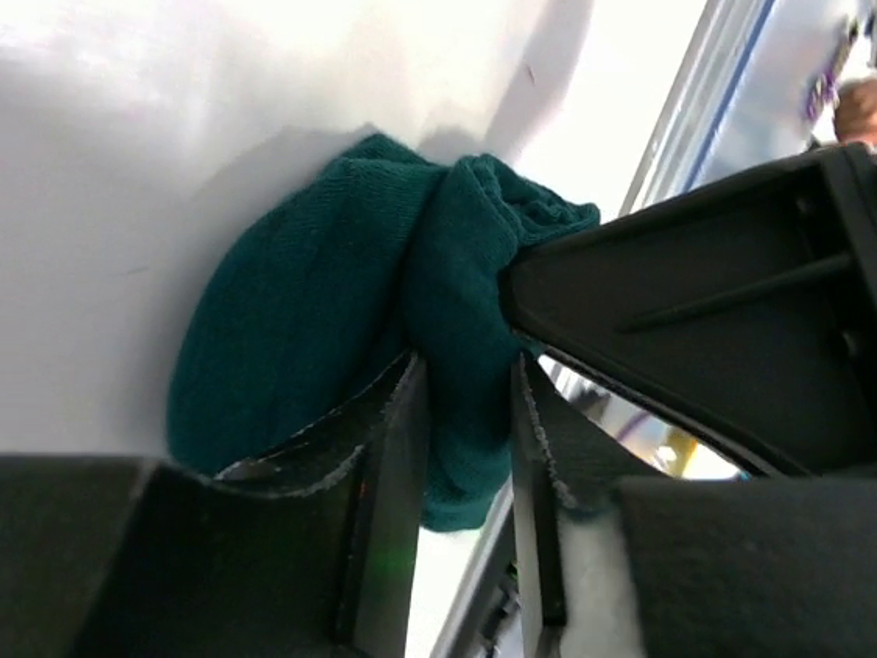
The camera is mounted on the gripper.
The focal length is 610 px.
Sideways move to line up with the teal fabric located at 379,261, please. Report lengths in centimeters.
1.8cm left to line up with the teal fabric located at 379,261.
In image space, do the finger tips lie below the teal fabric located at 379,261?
Yes.
